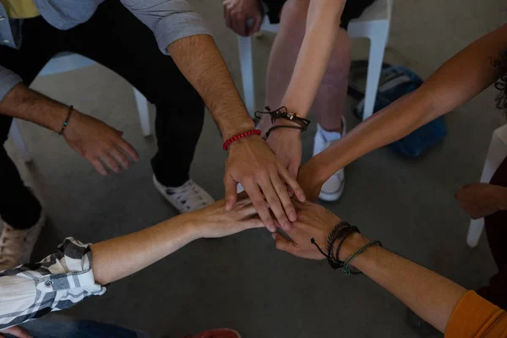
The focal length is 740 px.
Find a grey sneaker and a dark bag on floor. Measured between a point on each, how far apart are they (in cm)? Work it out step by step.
Grey sneaker: pixel (185, 196), depth ≈ 242.9 cm
Dark bag on floor: pixel (390, 94), depth ≈ 264.2 cm
Gap in the image plane ≈ 79.7 cm
Depth gap = 264.2 - 242.9 = 21.3 cm
Total distance = √(gap in the image plane² + depth gap²) = √(79.7² + 21.3²) = 82.5 cm
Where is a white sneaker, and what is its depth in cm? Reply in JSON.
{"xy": [338, 176], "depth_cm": 240.0}
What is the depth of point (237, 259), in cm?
233.9
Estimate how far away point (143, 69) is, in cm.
217.0
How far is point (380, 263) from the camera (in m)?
1.691
